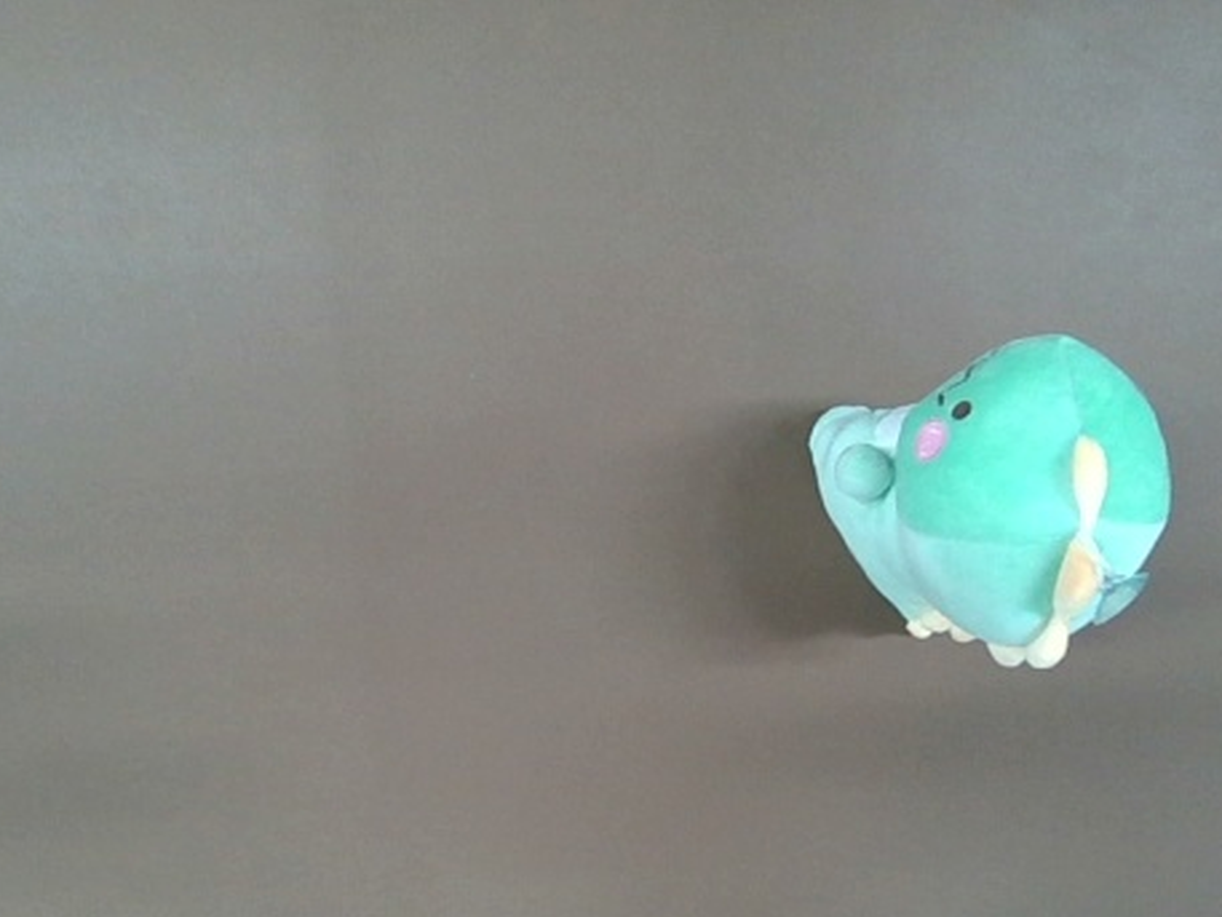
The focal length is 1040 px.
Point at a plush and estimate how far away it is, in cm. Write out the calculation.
Pixel: (998, 503)
Edge pixels: (958, 376), (1063, 657)
Apparent size = √((1063 − 958)² + (657 − 376)²) = 300 px
Physical size ≈ 12.1 cm
Depth = focal length × physical size ÷ apparent size = 1040 × 12.1 ÷ 300 = 41.9 cm
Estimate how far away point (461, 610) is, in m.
0.587
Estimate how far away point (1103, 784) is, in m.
0.612
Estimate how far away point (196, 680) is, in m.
0.597
